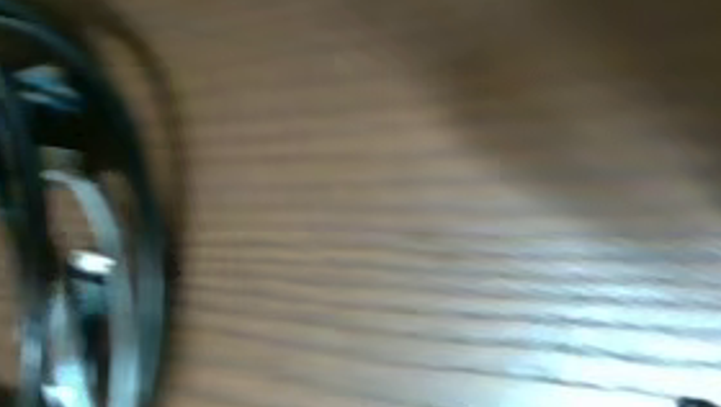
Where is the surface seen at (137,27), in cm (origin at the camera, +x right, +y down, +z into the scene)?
(-5.0, -3.9, 18.4)

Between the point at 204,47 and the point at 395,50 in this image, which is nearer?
the point at 395,50

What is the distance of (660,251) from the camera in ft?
0.436

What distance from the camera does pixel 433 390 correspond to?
15.7 centimetres

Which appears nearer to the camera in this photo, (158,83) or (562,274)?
(562,274)

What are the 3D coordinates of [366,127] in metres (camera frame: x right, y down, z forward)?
(0.001, -0.014, 0.157)

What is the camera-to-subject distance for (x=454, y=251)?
15.1cm

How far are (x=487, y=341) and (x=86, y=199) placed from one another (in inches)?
3.86

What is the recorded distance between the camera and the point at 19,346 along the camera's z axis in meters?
0.221

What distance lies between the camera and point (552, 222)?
0.463 feet

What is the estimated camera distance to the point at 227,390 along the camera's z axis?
0.184 metres

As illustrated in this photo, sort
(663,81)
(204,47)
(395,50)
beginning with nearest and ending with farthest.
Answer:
(663,81)
(395,50)
(204,47)

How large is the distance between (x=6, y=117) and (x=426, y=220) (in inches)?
3.81

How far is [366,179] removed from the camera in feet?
0.520

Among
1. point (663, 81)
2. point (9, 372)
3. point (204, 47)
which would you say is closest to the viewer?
point (663, 81)

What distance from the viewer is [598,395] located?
141 millimetres

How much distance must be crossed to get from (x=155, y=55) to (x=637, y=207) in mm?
106

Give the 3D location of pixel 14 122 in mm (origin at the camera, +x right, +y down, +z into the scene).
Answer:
(-76, -18, 180)

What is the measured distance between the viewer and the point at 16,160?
17.7 centimetres

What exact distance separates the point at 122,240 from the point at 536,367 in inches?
3.85

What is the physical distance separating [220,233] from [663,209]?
0.091 metres

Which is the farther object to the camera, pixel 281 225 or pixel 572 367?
pixel 281 225
